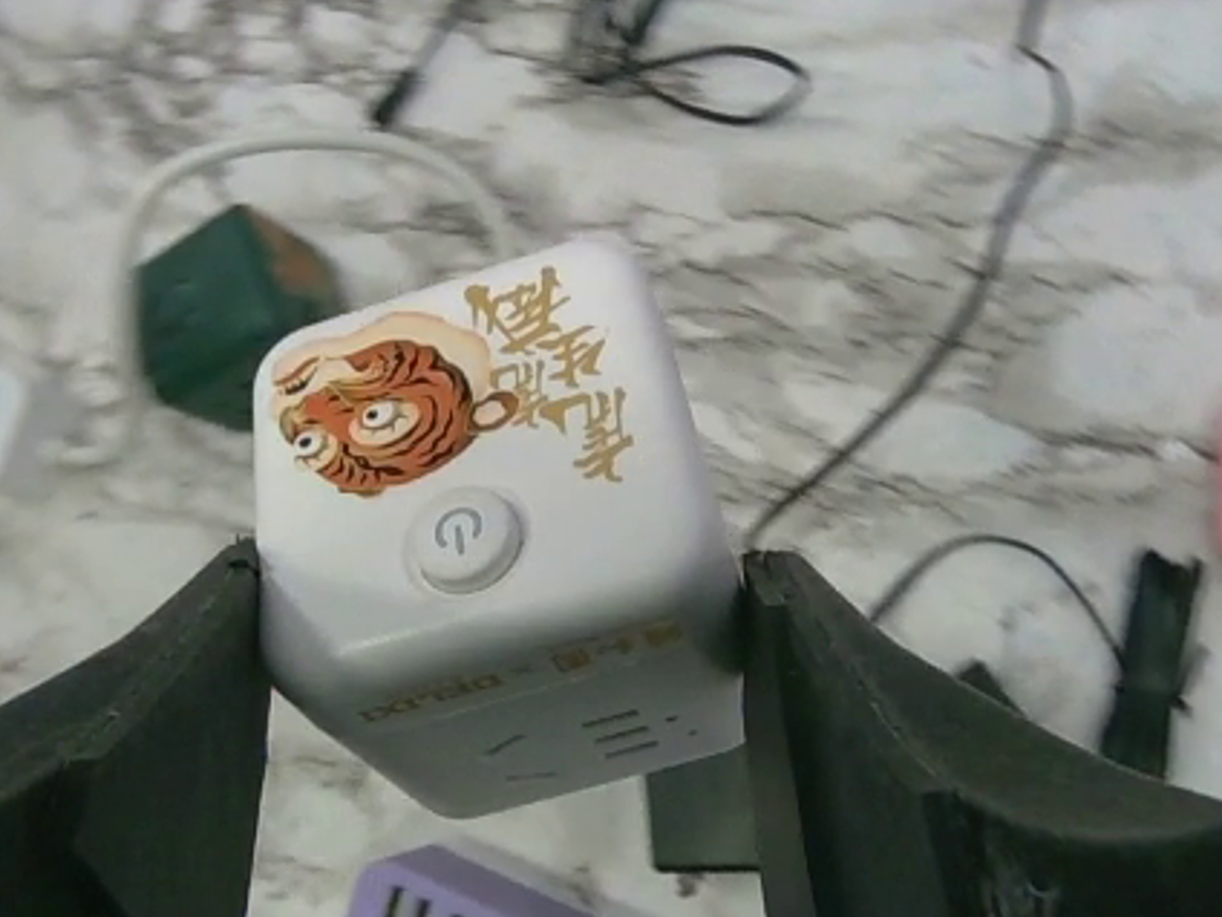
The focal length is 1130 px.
the round button grasp width (inches): 0.5
